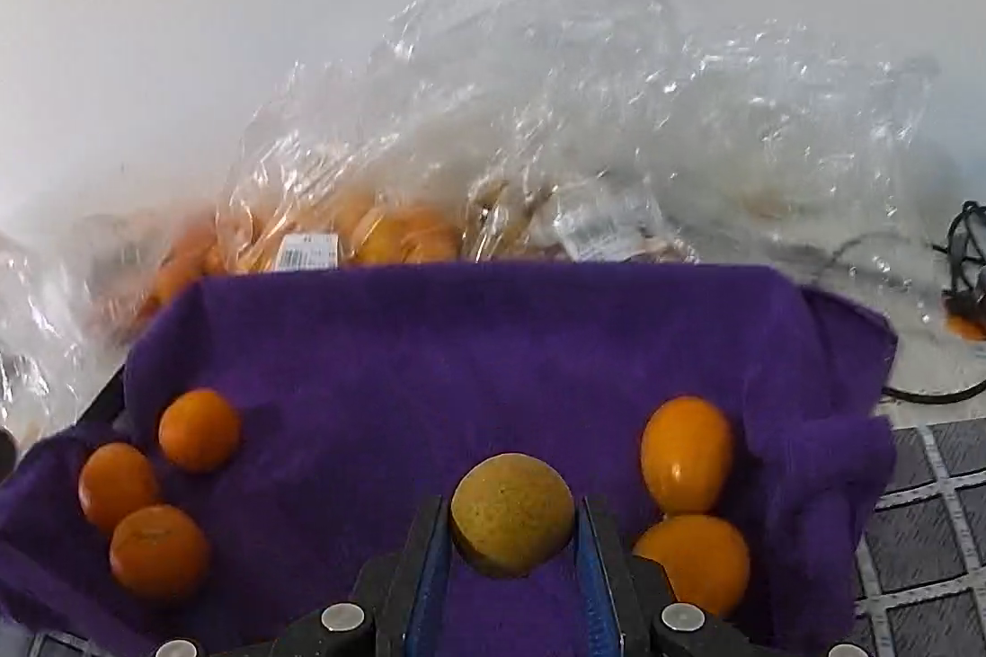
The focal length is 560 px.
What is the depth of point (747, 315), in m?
0.215
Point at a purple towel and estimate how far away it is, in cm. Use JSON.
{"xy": [374, 386], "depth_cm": 25.2}
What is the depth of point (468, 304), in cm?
25.9
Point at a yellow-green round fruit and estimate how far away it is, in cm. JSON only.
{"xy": [513, 512], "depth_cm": 10.5}
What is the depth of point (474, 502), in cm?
10.8
